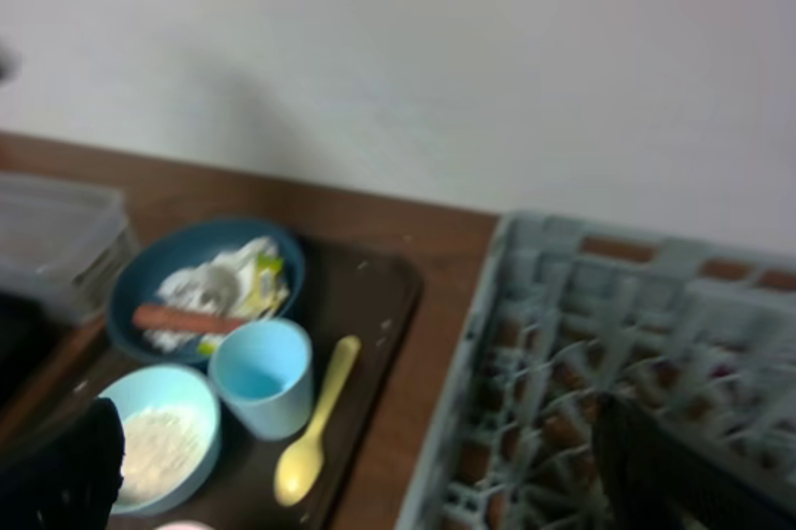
> Relative to my gripper, is the bowl seen at x=167, y=384 on the left or the right?
left
> Please state the horizontal and vertical adjustment that aligns the gripper's axis with the spoon.
3.9 cm to the left; 23.5 cm down
> Does the TCP fall short of the sausage seen at x=154, y=317 after 20 cm along its heading?
yes
> Compute the depth of the light blue cup seen at x=261, y=359 in camera coordinates.
about 40.8 cm
> Tell me the gap between the fingertips and the brown tray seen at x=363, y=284.
about 43.7 cm
